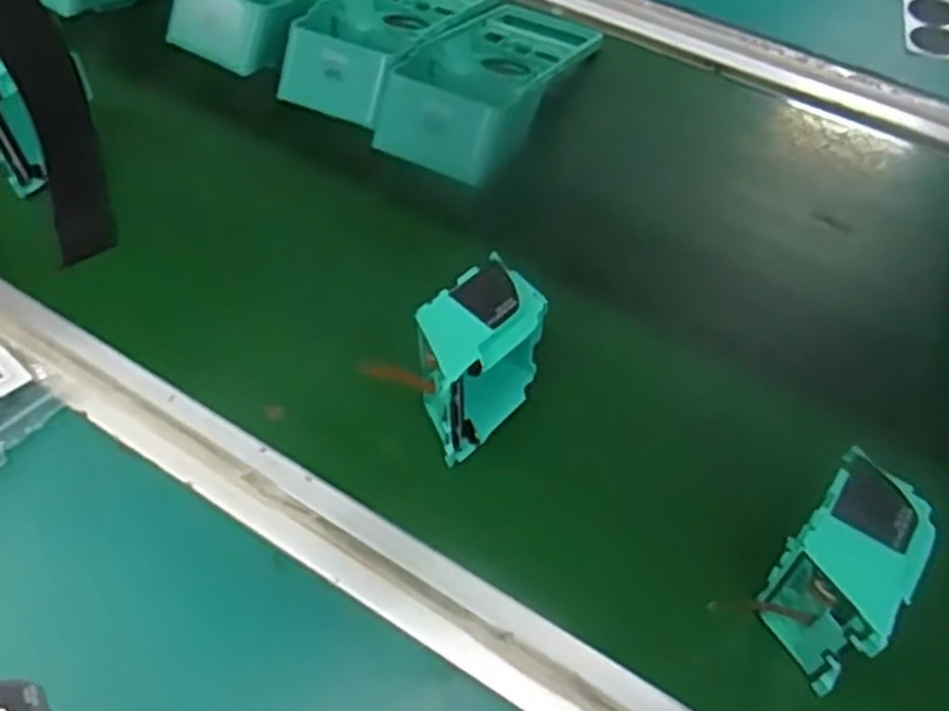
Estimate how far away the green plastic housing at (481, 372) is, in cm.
41.6
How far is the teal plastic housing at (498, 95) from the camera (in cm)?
56.1
